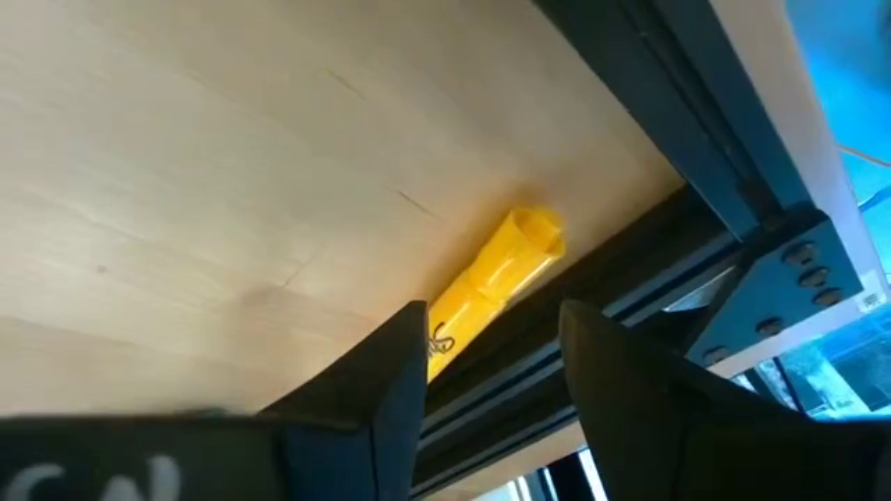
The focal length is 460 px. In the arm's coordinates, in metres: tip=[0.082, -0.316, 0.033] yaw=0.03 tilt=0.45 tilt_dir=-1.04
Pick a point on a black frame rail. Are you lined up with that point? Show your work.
Black frame rail: pixel (627, 280)
Going straight down, the gripper lands at: (465, 263)
Offset right in the picture ≈ 0.050 m
Offset up in the picture ≈ -0.011 m
Picture right, in the arm's axes = (cos(yaw), sin(yaw)) = (cos(0.03), sin(0.03)) = (1.000, 0.030)
Picture up, in the arm's axes = (-sin(yaw), cos(yaw)) = (-0.030, 1.000)
Move = offset right × picture right + offset up × picture up = 0.050 × (1.000, 0.030) + (-0.011) × (-0.030, 1.000) = (0.050, -0.009) m
Goal = tip + move = (0.082, -0.316) + (0.050, -0.009) = (0.132, -0.325) m
Length of the move = √(0.050² + (-0.009)²) = 0.051 m
Lined up (within 0.02 m)? 0.051 ≥ 0.02, so no
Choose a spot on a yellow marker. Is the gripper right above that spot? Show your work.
Yellow marker: pixel (443, 334)
Going straight down, the gripper lands at: (465, 263)
Offset right in the picture ≈ -0.008 m
Offset up in the picture ≈ -0.023 m
Picture right, in the arm's axes = (cos(yaw), sin(yaw)) = (cos(0.03), sin(0.03)) = (1.000, 0.030)
Picture up, in the arm's axes = (-sin(yaw), cos(yaw)) = (-0.030, 1.000)
Move = offset right × picture right + offset up × picture up = -0.008 × (1.000, 0.030) + (-0.023) × (-0.030, 1.000) = (-0.007, -0.023) m
Goal = tip + move = (0.082, -0.316) + (-0.007, -0.023) = (0.075, -0.339) m
Length of the move = √((-0.007)² + (-0.023)²) = 0.024 m
Lined up (within 0.02 m)? 0.024 ≥ 0.02, so no
